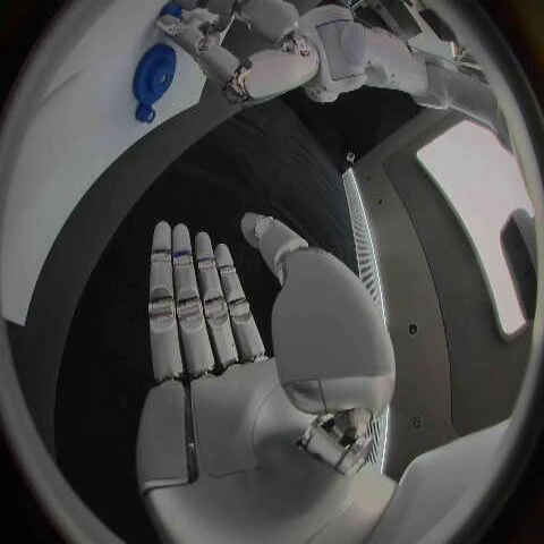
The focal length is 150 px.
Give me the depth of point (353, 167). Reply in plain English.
It's about 2.56 m away.

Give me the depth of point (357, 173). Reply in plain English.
It's about 2.37 m away.

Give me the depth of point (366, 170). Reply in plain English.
It's about 2.18 m away.

